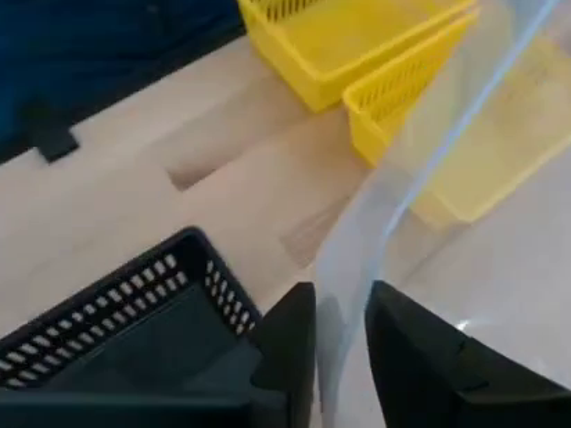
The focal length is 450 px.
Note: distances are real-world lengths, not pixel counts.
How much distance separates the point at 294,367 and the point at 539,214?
1.077ft

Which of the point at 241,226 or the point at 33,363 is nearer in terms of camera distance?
the point at 33,363

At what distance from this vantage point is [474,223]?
0.323m

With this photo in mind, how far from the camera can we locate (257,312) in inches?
8.92

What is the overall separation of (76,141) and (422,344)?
1.050 feet

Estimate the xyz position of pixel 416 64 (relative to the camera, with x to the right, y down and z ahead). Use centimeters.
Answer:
(9.3, -10.6, 31.7)

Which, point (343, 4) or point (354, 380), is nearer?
point (354, 380)

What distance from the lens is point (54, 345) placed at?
0.768 feet

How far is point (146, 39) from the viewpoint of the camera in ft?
1.319

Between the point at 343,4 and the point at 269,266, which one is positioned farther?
the point at 343,4

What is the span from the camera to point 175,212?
310mm

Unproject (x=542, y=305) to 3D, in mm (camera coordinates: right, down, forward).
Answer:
(175, 62, 298)

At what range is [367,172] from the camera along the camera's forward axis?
336mm

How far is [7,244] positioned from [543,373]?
1.164 feet

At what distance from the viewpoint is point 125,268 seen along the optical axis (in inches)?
8.91

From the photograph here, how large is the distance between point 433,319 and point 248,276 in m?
0.220

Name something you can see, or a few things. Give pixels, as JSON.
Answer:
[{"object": "clear wall", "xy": [352, 266]}]

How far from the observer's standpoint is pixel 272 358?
6.6cm
